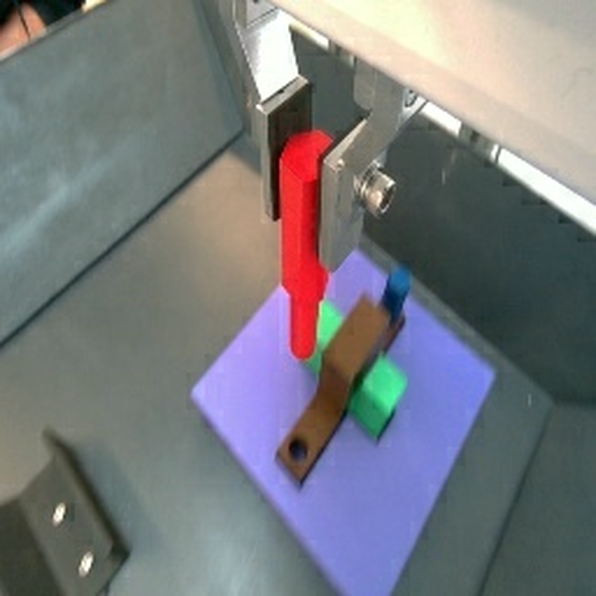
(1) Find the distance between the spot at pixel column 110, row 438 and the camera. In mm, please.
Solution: 405
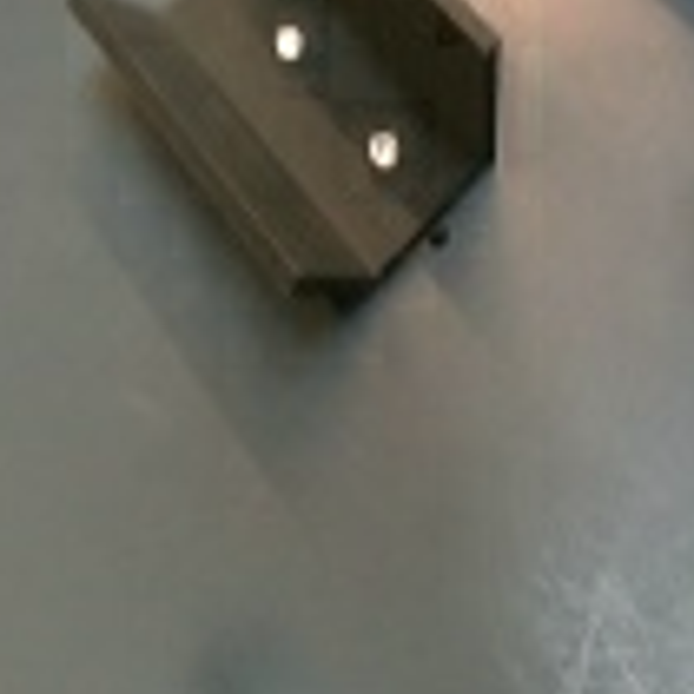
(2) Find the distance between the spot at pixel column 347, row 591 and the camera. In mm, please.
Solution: 304
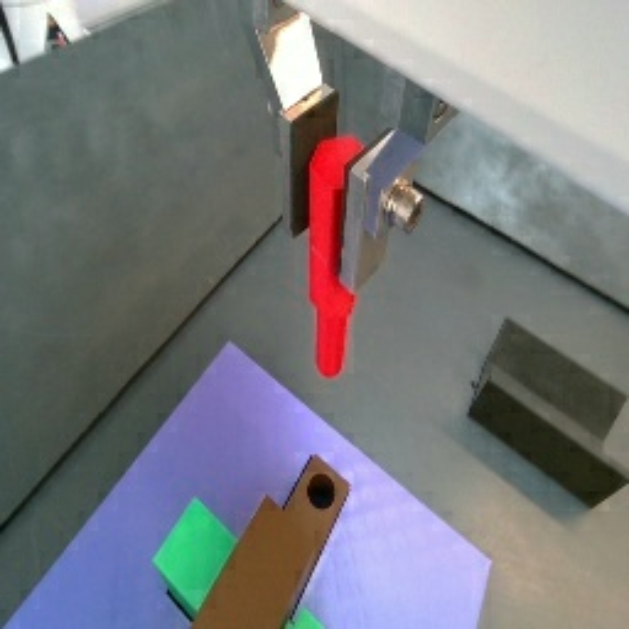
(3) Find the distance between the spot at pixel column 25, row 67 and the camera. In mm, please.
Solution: 301
